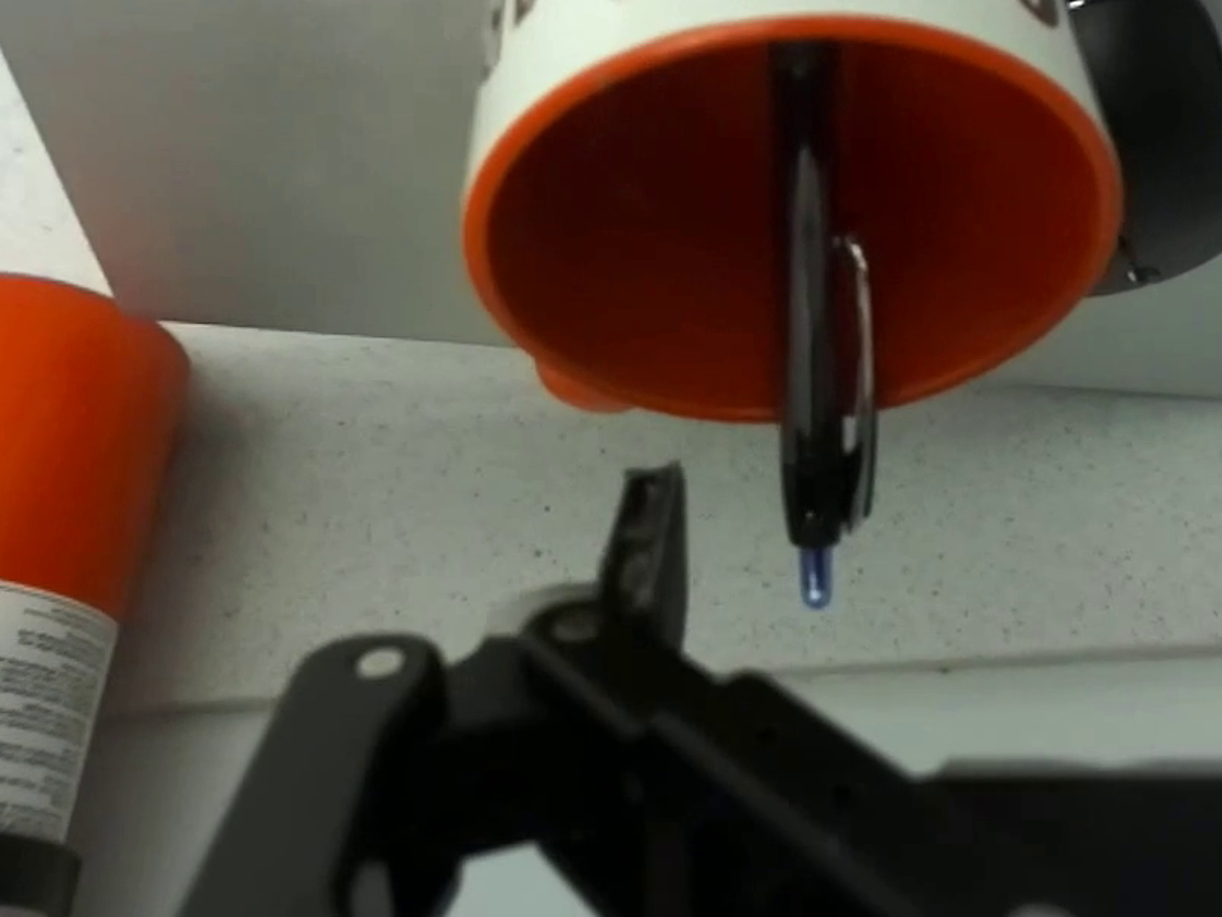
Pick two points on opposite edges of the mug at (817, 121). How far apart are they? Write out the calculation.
Real size ≈ 7.1 cm
Opposite edges: (474, 121), (1101, 121)
Size in the image = 1101 − 474 = 627 px
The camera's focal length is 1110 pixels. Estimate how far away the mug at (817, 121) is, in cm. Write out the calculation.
Depth = focal length × real size / size in the image = 1110 × 7.1 / 627 = 12.6 cm
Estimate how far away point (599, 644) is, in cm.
11.3
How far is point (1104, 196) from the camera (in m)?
0.133
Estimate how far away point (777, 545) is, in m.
0.361
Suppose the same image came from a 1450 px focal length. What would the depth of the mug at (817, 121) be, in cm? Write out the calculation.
Depth = focal length × real size / size in the image = 1450 × 7.1 / 627 = 16.4 cm
